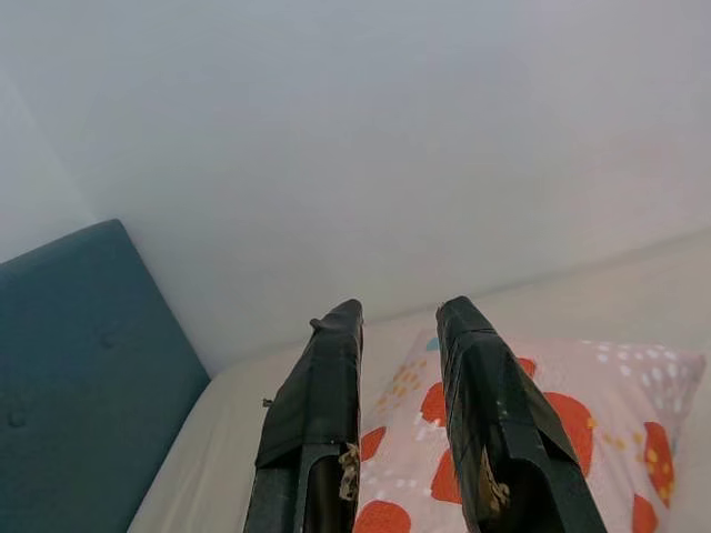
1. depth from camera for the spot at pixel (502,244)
92.9 cm, roughly.
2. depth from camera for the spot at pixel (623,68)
81.4 cm, roughly.
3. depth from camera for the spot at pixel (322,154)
87.8 cm, roughly.
